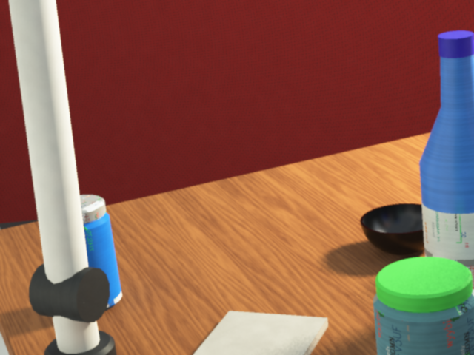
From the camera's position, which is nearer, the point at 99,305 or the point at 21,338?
the point at 99,305

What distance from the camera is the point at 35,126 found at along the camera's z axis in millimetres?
1017

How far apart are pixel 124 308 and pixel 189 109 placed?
2.758m

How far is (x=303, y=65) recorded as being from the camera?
153.92 inches

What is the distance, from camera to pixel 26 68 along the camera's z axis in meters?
1.003

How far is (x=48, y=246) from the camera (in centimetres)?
104.9

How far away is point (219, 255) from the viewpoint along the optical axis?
1.353 metres

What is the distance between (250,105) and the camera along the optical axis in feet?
13.004

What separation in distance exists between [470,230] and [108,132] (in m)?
3.095

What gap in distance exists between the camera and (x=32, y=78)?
100.4 centimetres

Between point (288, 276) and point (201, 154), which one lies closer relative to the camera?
point (288, 276)

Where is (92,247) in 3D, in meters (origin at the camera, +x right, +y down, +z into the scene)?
(-0.153, 0.074, 1.211)

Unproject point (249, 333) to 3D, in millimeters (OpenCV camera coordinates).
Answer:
(12, 155, 1134)

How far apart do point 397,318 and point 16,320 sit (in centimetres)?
53.4

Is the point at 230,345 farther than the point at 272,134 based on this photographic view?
No

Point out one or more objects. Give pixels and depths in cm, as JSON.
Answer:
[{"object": "bowl", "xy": [395, 223], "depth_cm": 134.2}]

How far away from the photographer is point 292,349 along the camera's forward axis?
109.1 centimetres

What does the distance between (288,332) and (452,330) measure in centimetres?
29.9
